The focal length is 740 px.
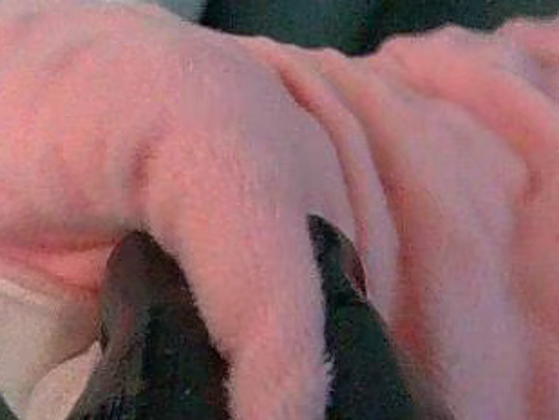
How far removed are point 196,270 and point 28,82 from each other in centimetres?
4.7

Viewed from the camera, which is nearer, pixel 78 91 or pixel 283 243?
pixel 283 243

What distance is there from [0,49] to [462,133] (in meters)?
0.078

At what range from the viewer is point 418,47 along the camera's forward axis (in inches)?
6.11

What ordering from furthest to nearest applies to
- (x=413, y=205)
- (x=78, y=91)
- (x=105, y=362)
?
(x=413, y=205) > (x=78, y=91) > (x=105, y=362)

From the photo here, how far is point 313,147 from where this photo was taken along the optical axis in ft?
0.306

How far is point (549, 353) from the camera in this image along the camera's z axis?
3.81 inches

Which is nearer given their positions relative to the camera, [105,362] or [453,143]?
[105,362]

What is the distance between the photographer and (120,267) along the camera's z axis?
78 mm

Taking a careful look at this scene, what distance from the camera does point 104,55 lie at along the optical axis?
92 millimetres

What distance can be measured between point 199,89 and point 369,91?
0.053 meters

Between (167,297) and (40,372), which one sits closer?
(167,297)

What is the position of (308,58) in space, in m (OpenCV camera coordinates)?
(0.004, -0.025, 0.124)

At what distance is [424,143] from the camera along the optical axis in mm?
121

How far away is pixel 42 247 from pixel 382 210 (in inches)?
1.89

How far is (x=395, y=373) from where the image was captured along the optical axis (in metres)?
0.064

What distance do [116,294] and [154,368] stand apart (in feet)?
0.044

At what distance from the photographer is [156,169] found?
76 millimetres

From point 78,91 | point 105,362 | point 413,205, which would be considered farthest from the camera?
point 413,205

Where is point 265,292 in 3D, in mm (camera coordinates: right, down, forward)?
(-1, 7, 65)

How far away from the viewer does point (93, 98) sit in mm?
86

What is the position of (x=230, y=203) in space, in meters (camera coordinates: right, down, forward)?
(-0.005, -0.001, 0.069)
